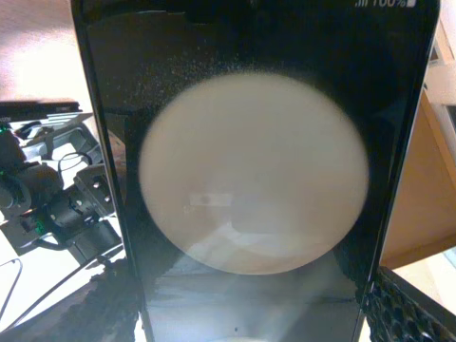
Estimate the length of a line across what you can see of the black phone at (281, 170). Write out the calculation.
Actual size ~ 7.1 cm
Edge pixels: (107, 170), (400, 170)
Size in the image = 400 - 107 = 293 px
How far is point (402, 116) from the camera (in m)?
0.070
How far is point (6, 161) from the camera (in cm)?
45.4
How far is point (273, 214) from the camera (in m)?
0.079
